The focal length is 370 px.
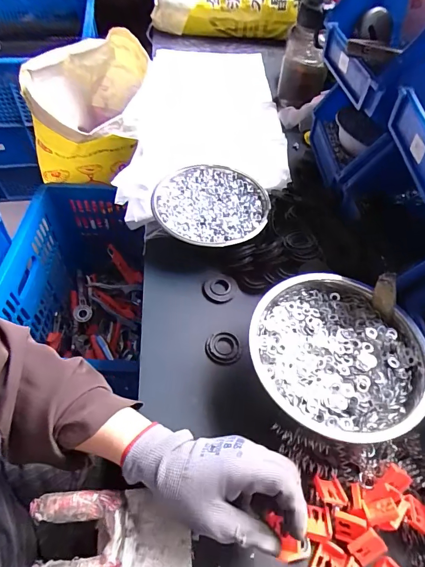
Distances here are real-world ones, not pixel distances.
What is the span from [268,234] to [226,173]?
135 millimetres

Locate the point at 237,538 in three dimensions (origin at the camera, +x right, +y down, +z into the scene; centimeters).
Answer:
(1.9, 19.5, 28.4)

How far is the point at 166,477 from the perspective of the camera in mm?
306

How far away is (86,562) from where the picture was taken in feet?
1.004

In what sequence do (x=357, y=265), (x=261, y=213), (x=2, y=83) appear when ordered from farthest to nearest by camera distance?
1. (x=2, y=83)
2. (x=261, y=213)
3. (x=357, y=265)

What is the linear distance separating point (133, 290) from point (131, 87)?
538 mm

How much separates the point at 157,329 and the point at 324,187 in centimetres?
34.0

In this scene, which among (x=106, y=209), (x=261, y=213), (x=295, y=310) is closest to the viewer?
(x=295, y=310)

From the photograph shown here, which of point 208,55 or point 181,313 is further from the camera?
point 208,55

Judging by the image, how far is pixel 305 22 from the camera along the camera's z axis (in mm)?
717

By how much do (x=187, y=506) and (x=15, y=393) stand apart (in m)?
0.194

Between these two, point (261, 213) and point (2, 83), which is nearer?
point (261, 213)

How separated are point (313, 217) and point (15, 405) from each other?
0.438 metres

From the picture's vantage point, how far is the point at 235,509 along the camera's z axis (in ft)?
0.969

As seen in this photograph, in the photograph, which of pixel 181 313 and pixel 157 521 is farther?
pixel 181 313

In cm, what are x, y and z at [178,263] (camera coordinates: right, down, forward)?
(-5.1, -2.9, 54.9)

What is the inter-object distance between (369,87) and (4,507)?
66.2 cm

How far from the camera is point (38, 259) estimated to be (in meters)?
0.873

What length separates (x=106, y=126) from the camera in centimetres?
74.7

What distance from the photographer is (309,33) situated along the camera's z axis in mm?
708

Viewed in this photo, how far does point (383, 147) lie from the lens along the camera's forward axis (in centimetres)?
51.3

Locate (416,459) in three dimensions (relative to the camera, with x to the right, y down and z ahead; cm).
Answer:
(20.7, 17.8, 37.7)

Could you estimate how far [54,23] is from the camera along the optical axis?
1.399m
